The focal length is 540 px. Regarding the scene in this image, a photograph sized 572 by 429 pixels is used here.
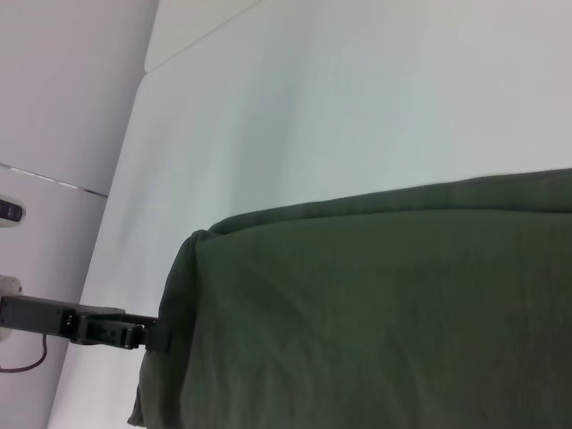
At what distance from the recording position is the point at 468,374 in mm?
253

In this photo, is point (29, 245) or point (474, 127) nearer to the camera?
point (474, 127)

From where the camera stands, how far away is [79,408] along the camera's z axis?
0.717 m

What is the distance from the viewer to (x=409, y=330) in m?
0.286

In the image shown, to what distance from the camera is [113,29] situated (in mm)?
918

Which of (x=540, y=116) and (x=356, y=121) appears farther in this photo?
(x=356, y=121)

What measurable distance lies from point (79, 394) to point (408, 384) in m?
0.586

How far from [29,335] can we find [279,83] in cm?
58.6

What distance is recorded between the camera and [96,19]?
0.903 m

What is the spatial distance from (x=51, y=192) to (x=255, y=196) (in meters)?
0.520

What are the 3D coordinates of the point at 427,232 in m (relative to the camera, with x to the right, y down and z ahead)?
(0.075, 0.009, 0.301)

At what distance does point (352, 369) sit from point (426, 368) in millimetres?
52

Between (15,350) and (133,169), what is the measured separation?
12.71 inches

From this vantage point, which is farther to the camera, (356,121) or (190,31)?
(190,31)

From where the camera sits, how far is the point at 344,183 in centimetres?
39.3

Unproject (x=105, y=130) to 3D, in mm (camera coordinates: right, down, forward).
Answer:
(-314, -143, 917)

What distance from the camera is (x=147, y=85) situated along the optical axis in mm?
860

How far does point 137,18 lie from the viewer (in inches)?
36.92

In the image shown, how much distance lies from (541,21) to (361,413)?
0.235 m

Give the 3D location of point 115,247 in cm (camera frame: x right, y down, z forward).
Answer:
(-25.1, 4.5, 77.7)

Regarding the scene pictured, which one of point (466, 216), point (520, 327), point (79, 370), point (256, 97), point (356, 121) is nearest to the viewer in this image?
point (520, 327)

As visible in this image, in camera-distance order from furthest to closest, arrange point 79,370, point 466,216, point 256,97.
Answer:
point 79,370 → point 256,97 → point 466,216

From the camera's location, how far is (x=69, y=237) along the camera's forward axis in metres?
0.892
